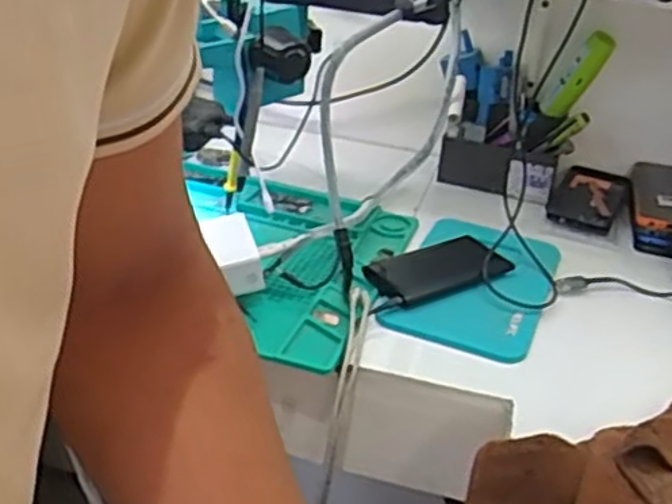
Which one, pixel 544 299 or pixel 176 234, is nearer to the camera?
pixel 176 234

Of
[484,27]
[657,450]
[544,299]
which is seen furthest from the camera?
[484,27]

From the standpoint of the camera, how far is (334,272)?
790 millimetres

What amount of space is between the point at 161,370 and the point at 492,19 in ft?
2.347

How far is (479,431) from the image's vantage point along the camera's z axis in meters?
0.651

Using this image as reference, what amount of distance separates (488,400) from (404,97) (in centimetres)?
43.1

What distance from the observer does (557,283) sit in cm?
81.4

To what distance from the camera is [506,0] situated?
0.922 metres

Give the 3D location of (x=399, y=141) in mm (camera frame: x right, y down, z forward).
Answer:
(76, -131, 970)

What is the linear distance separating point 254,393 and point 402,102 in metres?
0.645

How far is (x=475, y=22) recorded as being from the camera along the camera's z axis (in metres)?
0.946

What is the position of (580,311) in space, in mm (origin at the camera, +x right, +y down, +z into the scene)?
(235, 57, 785)

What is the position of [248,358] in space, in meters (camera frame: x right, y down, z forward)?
(-0.040, 0.048, 0.384)

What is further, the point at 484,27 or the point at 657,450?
the point at 484,27

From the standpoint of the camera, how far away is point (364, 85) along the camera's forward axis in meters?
0.997

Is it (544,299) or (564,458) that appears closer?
(564,458)

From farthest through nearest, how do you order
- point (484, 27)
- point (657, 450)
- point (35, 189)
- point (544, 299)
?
1. point (484, 27)
2. point (544, 299)
3. point (657, 450)
4. point (35, 189)

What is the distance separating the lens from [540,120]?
0.941 meters

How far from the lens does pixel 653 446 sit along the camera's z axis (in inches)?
21.12

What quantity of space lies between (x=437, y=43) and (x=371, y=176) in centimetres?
18.0

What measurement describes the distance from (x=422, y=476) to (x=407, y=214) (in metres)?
0.319

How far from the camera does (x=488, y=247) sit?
821 mm

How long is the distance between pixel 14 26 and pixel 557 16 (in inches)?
31.26
